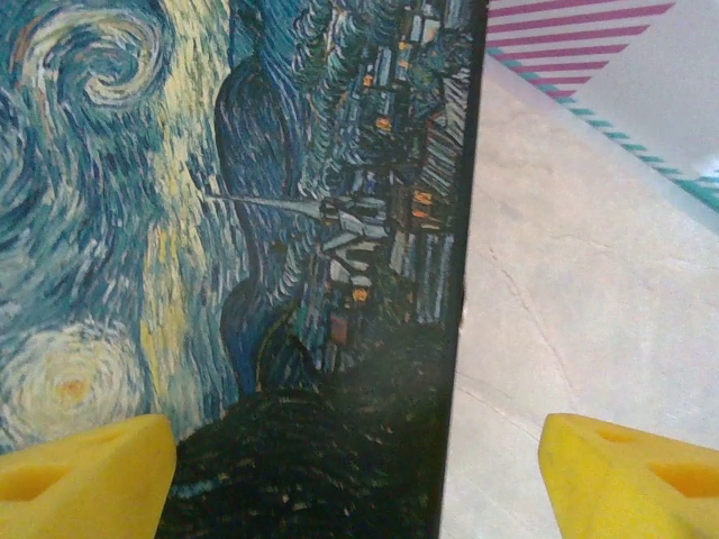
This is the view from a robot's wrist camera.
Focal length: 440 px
In this image, which is closer: the point at (540, 314) or the swirly blue-yellow night sky at (226, 224)?
Answer: swirly blue-yellow night sky at (226, 224)
Would you say the point at (299, 445) lies more than 0.2 m from where the camera is?
Answer: no
How far away from the viewer does the point at (354, 107) sit (m)?
Answer: 0.120
